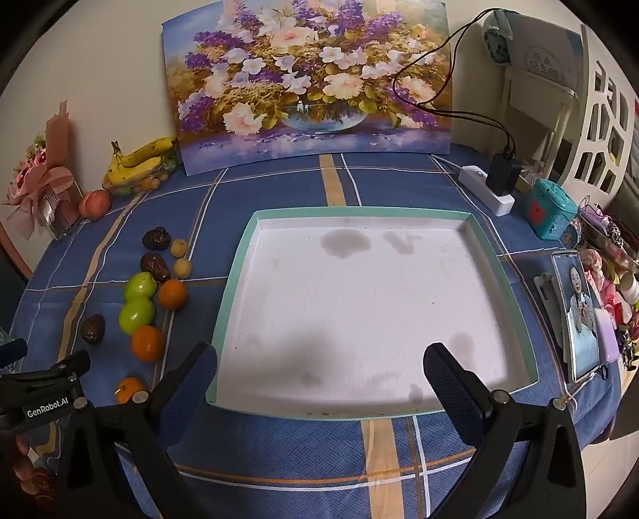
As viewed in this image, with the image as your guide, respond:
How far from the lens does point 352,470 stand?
14.1cm

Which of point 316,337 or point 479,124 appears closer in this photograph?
point 316,337

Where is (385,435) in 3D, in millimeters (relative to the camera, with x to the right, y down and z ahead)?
(53, 128, 159)

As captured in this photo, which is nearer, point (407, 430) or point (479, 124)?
point (407, 430)

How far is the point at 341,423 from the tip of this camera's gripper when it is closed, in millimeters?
94

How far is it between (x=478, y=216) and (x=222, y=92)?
503 millimetres

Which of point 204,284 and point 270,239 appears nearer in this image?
point 204,284

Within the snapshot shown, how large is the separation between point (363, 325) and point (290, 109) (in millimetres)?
407

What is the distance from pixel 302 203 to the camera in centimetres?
33.9

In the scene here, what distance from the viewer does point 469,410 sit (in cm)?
6.0

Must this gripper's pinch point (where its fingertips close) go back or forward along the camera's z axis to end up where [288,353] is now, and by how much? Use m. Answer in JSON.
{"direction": "forward", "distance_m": 0.080}

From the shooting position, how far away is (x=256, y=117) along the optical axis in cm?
39.2

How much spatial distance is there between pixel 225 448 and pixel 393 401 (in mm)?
146

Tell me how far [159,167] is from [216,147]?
0.144m

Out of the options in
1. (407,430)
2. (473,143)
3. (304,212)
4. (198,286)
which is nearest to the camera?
(407,430)

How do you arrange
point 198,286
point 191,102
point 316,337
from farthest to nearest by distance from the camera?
point 191,102, point 198,286, point 316,337

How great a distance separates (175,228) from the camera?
334 millimetres

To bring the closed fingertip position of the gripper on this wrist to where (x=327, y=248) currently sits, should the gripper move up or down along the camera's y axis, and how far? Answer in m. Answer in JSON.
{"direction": "up", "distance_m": 0.067}

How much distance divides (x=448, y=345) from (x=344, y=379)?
0.339ft

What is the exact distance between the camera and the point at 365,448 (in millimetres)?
154

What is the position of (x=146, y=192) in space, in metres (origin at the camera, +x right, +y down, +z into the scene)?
(-0.393, -0.187, 0.438)

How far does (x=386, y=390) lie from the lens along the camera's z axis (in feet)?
0.599

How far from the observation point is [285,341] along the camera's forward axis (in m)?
0.216

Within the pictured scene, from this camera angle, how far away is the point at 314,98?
37.5cm

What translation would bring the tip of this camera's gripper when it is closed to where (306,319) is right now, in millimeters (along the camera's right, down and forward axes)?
(-12, 7, 100)

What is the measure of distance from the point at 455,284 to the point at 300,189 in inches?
10.20

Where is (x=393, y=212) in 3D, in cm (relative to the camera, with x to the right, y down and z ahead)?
(9.3, -7.7, 28.7)
